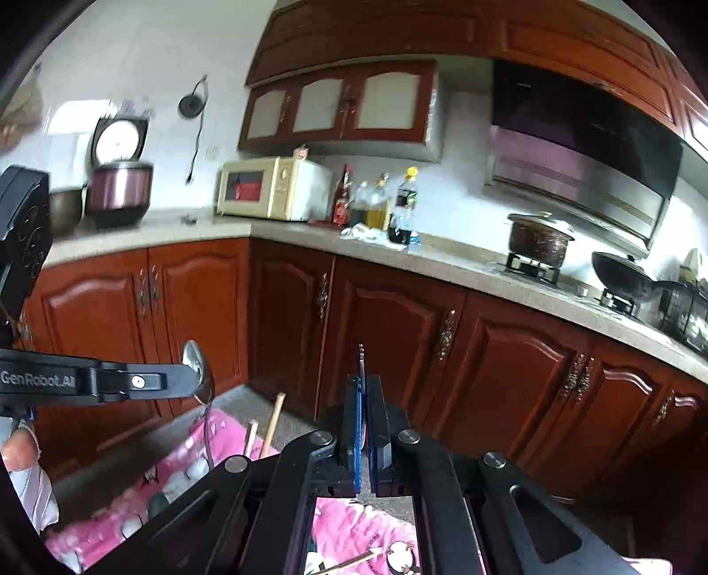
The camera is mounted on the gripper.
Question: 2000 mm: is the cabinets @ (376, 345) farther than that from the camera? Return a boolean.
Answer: false

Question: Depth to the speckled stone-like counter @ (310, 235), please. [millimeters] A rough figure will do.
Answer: 840 mm

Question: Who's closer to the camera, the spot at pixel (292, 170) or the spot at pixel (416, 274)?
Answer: the spot at pixel (416, 274)

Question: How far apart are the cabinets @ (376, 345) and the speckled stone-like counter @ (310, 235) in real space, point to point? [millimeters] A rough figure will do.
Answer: 408 mm

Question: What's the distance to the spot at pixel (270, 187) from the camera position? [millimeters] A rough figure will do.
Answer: 1081 mm

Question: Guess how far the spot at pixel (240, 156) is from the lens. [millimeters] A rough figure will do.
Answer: 1301 mm

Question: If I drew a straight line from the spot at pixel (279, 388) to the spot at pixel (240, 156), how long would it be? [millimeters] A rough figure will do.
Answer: 1307 mm

